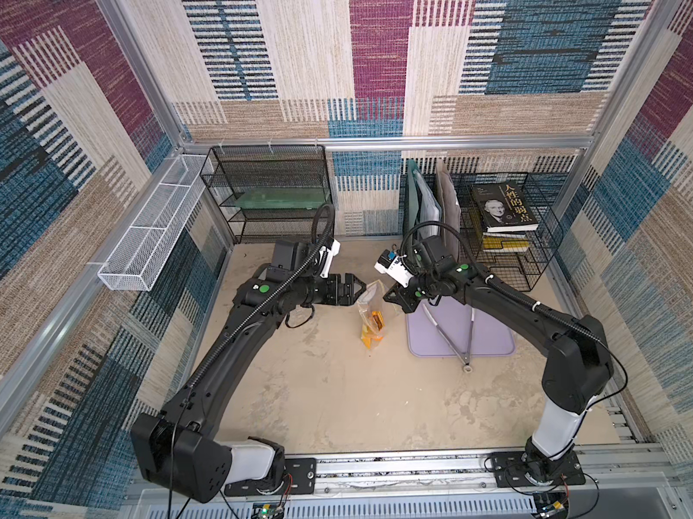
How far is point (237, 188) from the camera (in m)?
1.100
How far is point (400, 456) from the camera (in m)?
0.787
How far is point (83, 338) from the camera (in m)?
0.640
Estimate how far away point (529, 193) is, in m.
1.072
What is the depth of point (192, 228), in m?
1.023
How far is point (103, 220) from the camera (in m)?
0.688
